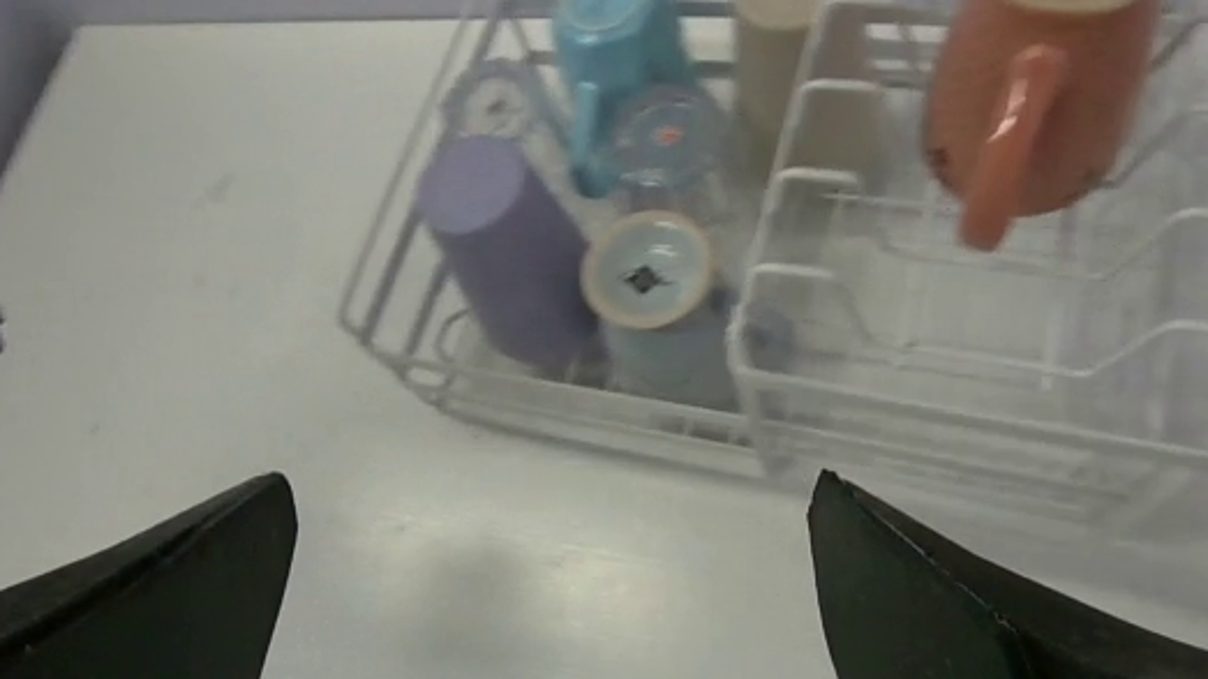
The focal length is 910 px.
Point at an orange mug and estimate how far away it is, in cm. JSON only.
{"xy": [1047, 51], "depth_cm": 25.4}
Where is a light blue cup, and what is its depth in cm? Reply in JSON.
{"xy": [615, 24], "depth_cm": 49.1}
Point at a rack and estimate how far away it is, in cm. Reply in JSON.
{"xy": [1072, 370], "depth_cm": 51.2}
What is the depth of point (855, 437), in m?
0.53
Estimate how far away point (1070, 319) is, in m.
0.52
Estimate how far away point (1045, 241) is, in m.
0.54
